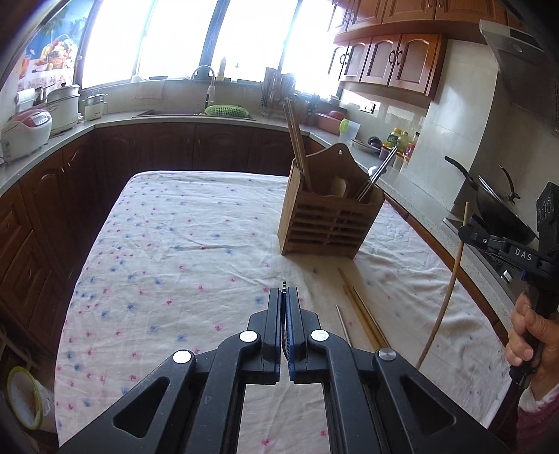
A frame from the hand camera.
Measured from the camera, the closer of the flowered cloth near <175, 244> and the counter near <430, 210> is the flowered cloth.
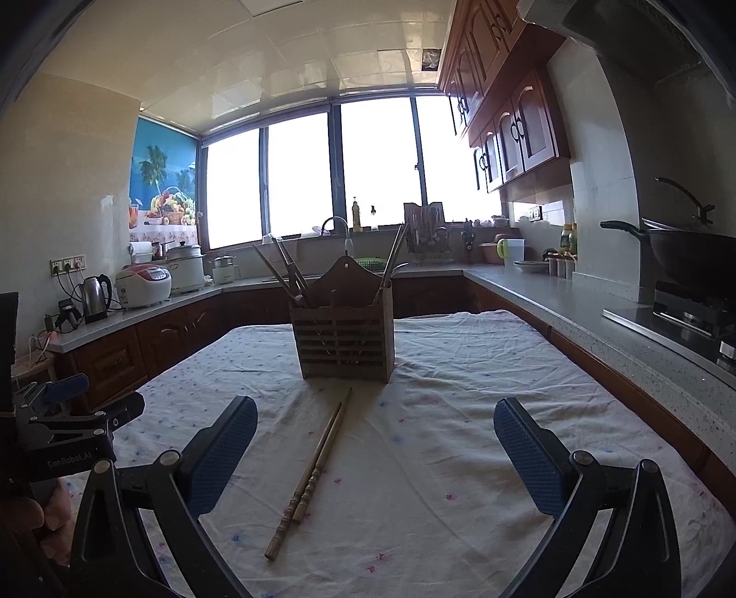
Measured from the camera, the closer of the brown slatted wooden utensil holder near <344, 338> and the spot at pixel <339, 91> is the brown slatted wooden utensil holder near <344, 338>.
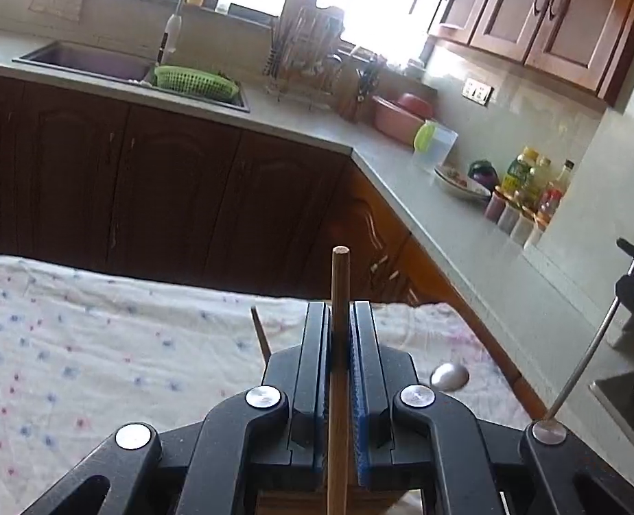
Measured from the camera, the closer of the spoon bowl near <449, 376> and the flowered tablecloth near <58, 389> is the flowered tablecloth.
